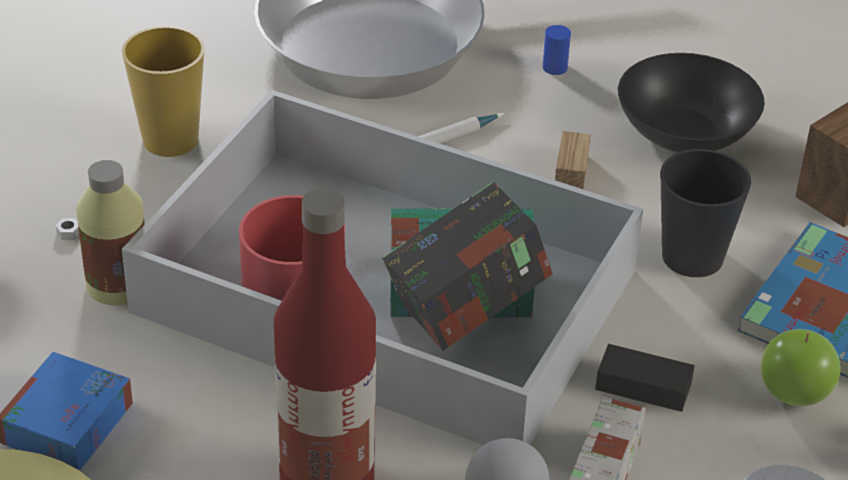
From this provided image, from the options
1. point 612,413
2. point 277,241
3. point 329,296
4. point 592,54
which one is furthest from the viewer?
point 592,54

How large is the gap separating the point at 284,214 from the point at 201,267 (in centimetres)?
10.3

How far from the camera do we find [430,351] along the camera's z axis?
1.60 metres

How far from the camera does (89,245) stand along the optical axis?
1.60 metres

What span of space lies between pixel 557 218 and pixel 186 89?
1.224ft

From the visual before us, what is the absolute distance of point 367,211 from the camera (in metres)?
1.74

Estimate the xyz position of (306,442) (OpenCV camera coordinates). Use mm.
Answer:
(-89, 154, 1398)

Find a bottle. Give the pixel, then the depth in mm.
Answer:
[107, 230], 1582 mm

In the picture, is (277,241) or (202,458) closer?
(202,458)

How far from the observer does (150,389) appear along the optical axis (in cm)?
156.3

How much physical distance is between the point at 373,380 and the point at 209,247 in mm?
360

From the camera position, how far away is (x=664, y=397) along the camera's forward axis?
155.4cm

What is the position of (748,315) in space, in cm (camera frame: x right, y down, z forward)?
(28.6, 6.7, 162.5)

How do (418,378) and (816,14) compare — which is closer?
(418,378)

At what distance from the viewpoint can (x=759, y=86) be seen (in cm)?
183.7

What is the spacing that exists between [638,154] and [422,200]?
23.0cm

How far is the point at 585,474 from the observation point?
4.742 feet

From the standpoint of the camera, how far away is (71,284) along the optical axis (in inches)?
65.32

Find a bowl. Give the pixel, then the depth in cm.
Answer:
(690, 101), 187.9 cm
